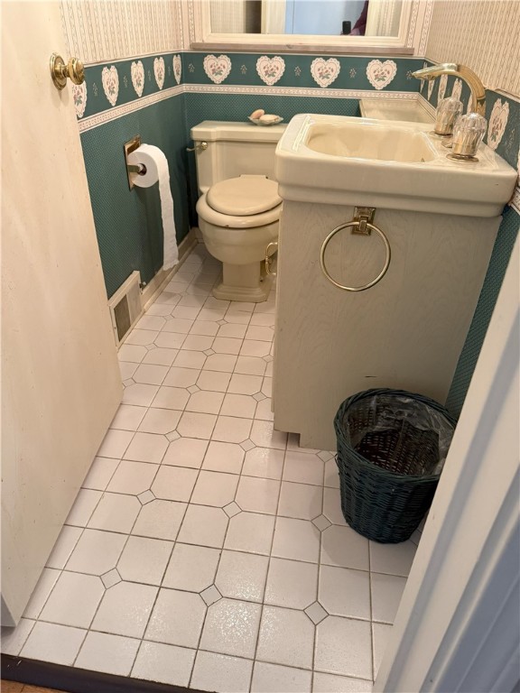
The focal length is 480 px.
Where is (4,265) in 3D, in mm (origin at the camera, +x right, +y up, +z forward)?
(-471, 149, 878)

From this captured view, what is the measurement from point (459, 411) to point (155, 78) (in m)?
1.80

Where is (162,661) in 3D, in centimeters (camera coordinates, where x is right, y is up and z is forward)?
(-20, -64, 97)

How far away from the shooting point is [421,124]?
1.40 metres

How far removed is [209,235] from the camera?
203cm

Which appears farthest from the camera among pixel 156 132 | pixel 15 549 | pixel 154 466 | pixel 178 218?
pixel 178 218

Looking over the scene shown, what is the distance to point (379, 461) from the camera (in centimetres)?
130

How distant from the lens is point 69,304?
116 centimetres

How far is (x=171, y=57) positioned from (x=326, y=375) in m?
1.75

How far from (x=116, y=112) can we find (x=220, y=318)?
2.91ft

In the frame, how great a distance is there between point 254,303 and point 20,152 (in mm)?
1401

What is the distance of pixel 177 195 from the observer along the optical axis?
2447mm

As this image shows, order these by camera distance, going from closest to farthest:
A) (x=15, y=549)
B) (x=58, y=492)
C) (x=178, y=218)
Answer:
(x=15, y=549), (x=58, y=492), (x=178, y=218)

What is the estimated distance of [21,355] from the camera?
948 mm

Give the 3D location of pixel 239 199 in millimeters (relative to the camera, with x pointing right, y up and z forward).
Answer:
(-87, 629, 2039)

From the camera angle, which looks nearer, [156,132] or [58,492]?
[58,492]

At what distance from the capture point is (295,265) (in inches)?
45.3

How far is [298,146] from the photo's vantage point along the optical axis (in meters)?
1.08

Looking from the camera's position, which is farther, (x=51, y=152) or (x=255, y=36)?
(x=255, y=36)

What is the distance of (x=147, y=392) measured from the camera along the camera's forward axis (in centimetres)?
168

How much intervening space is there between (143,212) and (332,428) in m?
1.25

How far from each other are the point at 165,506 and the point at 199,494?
0.10 m

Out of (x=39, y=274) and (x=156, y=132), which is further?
(x=156, y=132)
